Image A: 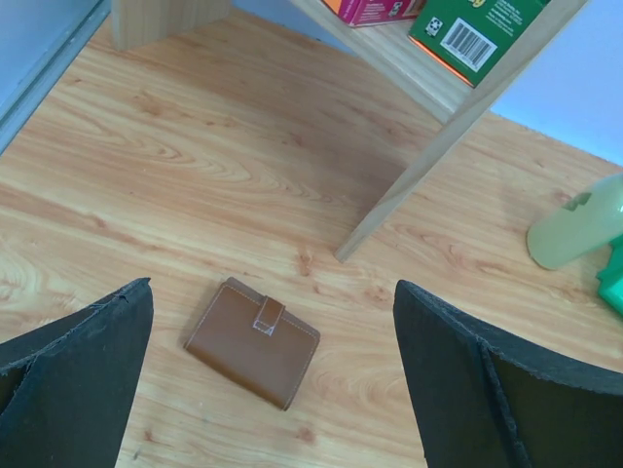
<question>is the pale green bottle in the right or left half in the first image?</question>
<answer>right</answer>
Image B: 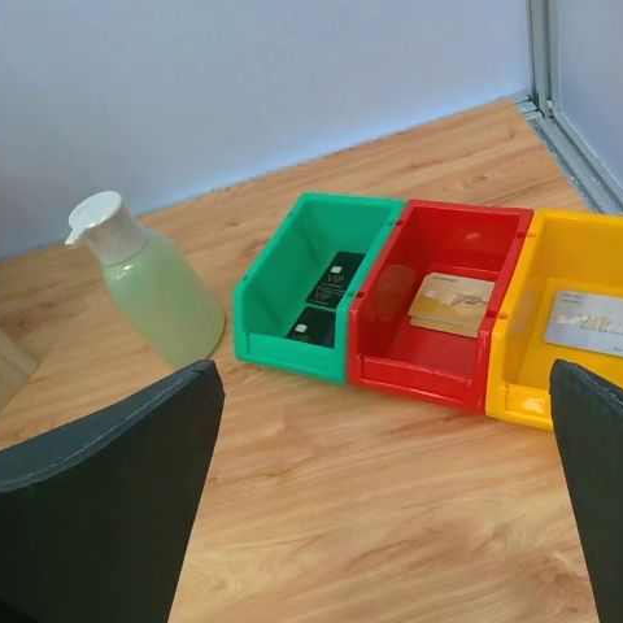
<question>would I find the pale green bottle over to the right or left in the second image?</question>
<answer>left</answer>
